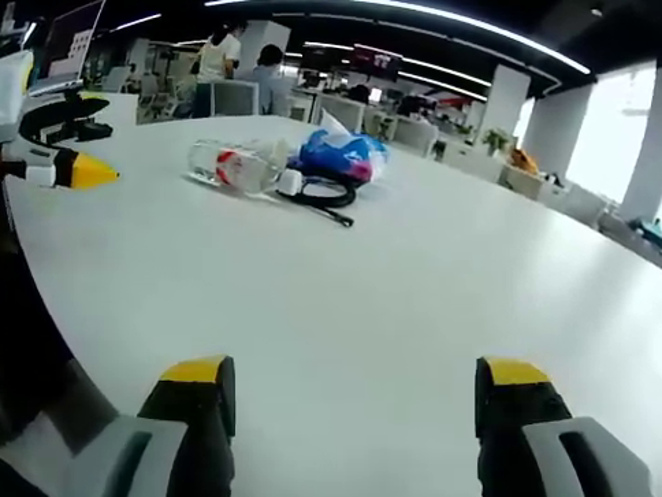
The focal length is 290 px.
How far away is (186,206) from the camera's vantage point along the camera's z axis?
31.0cm

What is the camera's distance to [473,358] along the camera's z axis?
19.6cm

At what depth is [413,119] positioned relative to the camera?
2536 millimetres

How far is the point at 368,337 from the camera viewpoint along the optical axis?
20.1 cm

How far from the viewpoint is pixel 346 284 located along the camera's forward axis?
25.2 cm

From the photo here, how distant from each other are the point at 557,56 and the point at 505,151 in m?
1.965

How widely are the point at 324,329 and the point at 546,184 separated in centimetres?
333.6

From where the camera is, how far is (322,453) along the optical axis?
0.392 feet

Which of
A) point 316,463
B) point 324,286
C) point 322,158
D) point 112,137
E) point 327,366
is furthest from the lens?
point 112,137

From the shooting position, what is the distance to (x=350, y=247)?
31.1 centimetres

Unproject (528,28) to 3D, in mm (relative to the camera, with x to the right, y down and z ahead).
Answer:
(2626, -2955, 2353)

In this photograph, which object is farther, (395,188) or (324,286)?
(395,188)

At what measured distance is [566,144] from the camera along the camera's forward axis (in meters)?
3.307

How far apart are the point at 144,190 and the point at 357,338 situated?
1.049 feet

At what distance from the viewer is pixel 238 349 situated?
0.546ft

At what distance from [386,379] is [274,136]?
759 mm

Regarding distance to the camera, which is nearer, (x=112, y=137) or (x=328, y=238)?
(x=328, y=238)

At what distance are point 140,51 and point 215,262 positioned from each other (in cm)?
659.6

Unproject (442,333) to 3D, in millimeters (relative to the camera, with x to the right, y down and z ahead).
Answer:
(90, 70, 218)

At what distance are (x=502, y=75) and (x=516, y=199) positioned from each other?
5420 mm

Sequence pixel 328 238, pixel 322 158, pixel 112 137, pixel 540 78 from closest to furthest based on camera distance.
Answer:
pixel 328 238 < pixel 322 158 < pixel 112 137 < pixel 540 78

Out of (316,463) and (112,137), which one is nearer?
(316,463)

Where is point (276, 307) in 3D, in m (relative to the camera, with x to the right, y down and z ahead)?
(-0.040, 0.043, 0.209)
